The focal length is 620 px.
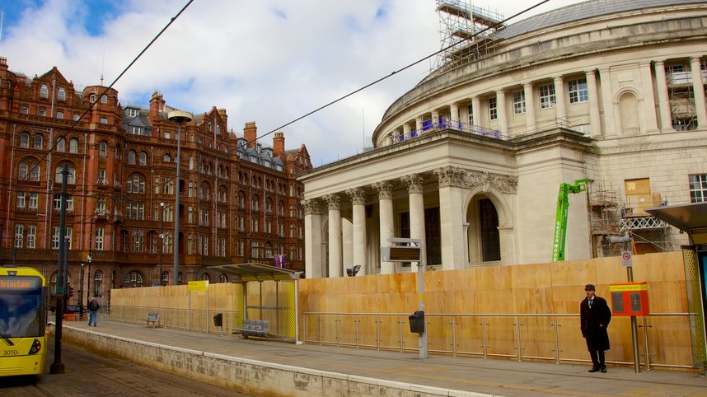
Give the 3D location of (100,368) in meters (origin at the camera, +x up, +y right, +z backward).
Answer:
(-5.72, -8.49, -20.49)

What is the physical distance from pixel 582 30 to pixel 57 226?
184ft

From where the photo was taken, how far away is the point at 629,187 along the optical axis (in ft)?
134

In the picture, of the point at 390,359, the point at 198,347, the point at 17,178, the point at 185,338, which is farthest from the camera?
the point at 17,178

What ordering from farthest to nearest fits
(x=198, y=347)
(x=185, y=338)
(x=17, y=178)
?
(x=17, y=178), (x=185, y=338), (x=198, y=347)

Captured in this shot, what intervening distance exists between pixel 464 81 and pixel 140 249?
4542 centimetres

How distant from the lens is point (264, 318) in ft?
82.0

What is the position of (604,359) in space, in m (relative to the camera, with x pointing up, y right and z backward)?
(-3.51, 5.46, -13.73)

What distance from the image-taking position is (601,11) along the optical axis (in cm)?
4701

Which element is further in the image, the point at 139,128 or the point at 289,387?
the point at 139,128

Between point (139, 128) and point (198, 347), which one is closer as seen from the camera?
point (198, 347)

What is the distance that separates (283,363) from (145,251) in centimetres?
6305

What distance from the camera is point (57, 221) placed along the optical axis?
67.1 m

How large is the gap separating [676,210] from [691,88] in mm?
34735

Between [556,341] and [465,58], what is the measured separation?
138 feet

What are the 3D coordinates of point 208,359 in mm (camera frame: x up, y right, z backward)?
(-4433, -3981, -16890)

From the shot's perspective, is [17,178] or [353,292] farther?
[17,178]

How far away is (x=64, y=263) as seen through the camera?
3108 cm

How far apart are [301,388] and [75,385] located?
24.4 ft

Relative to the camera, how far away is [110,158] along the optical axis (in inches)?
2752

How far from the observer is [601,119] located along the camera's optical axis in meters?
42.6

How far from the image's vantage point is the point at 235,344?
22086 millimetres

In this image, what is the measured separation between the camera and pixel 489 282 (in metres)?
17.4
